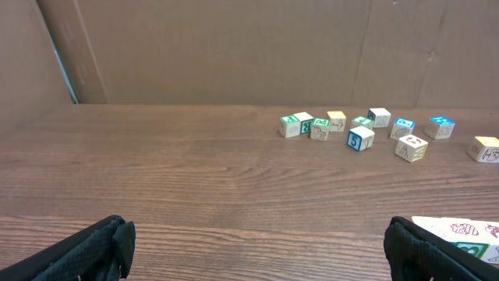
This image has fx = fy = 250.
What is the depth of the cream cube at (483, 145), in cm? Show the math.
Physical size ≈ 3.9 cm
Edges: (483, 136), (483, 161)
Apparent size = 161 - 136 = 25 px
Distance from the camera = focal length · physical size / apparent size = 250 · 3.9 / 25 = 39.0 cm
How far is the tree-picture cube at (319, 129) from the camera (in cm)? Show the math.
Physical size ≈ 3.7 cm
Edges: (318, 139), (321, 119)
Apparent size = √((321 - 318)² + (139 - 119)²) = 20 px
Distance from the camera = focal length · physical size / apparent size = 250 · 3.7 / 20 = 46.2 cm
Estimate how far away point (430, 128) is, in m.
0.466
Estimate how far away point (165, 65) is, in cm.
61.3
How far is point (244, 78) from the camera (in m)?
0.602
